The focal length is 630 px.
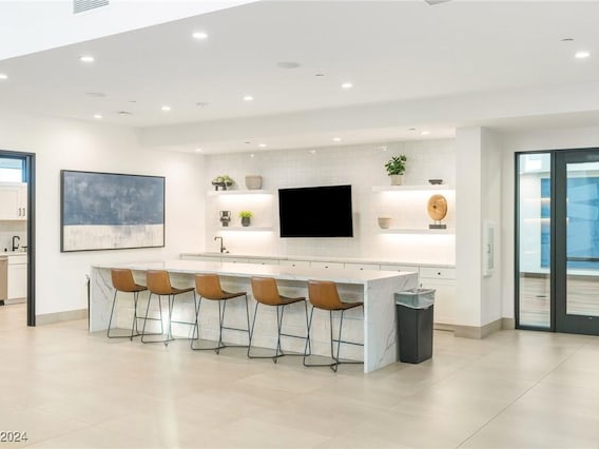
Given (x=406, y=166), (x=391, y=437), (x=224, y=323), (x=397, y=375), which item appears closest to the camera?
(x=391, y=437)

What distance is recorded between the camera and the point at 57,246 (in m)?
8.81

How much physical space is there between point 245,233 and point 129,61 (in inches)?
217

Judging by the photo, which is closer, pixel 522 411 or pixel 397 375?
pixel 522 411

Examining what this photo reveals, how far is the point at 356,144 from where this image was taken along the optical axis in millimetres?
9579

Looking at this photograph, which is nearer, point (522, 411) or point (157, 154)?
point (522, 411)

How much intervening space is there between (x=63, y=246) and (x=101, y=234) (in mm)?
656

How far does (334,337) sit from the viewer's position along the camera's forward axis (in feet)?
21.5

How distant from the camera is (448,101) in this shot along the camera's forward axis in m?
7.29

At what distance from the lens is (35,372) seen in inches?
235

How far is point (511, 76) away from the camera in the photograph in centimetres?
623

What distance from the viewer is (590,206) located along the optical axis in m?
7.87

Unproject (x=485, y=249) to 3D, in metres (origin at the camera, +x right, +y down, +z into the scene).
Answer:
(2.32, 0.31, 7.80)

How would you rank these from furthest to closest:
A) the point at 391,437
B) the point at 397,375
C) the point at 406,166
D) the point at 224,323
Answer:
1. the point at 406,166
2. the point at 224,323
3. the point at 397,375
4. the point at 391,437

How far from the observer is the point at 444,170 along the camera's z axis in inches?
348

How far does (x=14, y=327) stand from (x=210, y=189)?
4.13m

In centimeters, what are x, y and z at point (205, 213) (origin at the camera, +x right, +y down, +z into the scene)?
(-170, -20, 1131)

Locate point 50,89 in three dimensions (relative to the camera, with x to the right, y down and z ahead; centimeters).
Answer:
(-276, -150, 696)

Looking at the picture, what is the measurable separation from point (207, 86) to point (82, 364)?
10.4 feet

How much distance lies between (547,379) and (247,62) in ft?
13.1

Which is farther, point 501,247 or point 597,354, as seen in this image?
point 501,247

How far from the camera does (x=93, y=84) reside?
670cm

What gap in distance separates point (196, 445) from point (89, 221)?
5863mm
